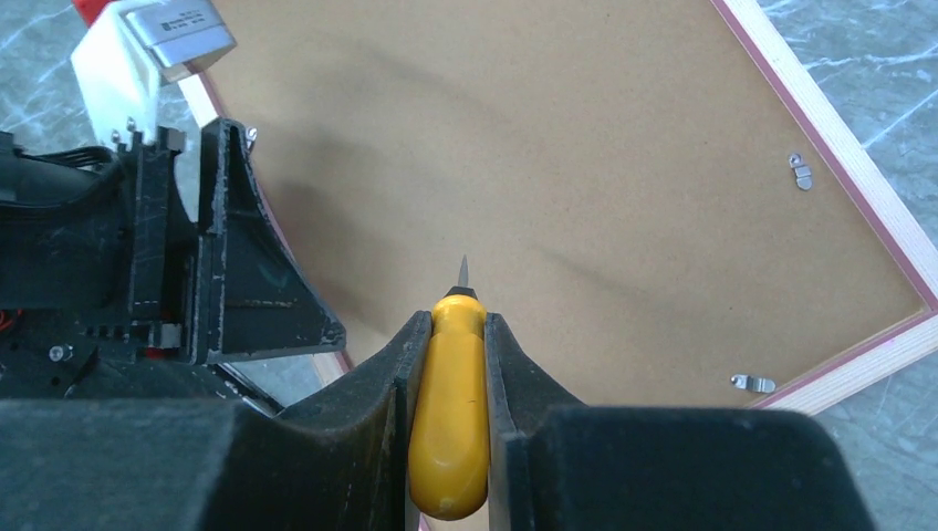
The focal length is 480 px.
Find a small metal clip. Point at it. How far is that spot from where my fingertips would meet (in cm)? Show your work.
Where the fingertips would meet: pixel (459, 323), depth ≈ 14.9 cm
Small metal clip: pixel (802, 172), depth ≈ 28.5 cm
Forward = object depth − fingertip depth = 28.5 − 14.9 = 13.6 cm
Right of the fingertips ≈ 20.0 cm
Down from the fingertips ≈ -7.3 cm
Distance = √(forward² + right² + down²) = √(13.6² + 20.0² + (-7.3)²) = 25.3 cm
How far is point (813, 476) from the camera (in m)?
0.031
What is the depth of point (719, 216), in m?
0.281
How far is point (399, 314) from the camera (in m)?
0.294
